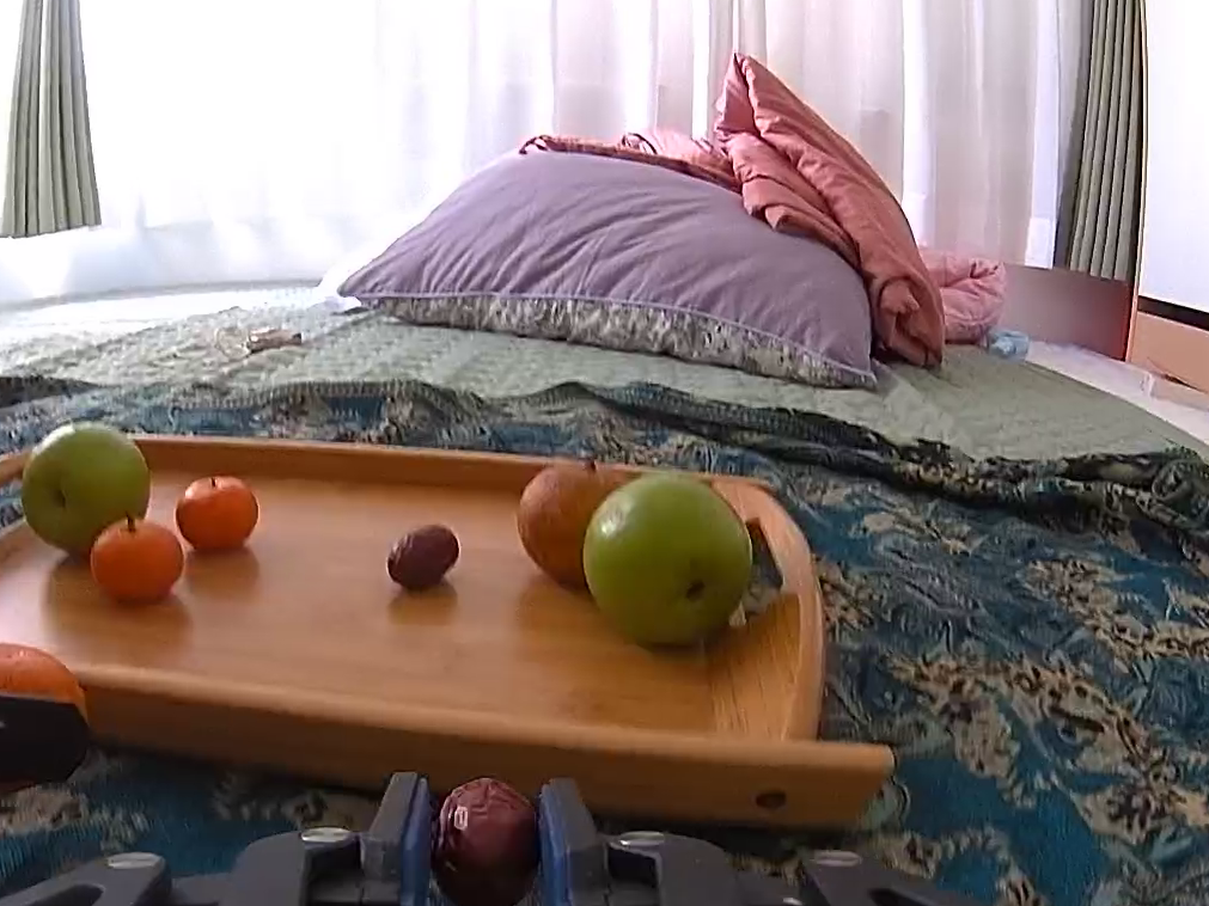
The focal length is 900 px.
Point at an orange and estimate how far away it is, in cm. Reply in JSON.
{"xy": [134, 558], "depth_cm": 30.9}
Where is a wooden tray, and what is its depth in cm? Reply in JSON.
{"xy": [287, 655], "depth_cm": 29.4}
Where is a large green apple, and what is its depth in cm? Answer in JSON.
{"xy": [87, 477], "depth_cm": 33.7}
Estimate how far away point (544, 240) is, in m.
1.021
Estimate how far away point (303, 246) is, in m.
1.738
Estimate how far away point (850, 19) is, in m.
1.394
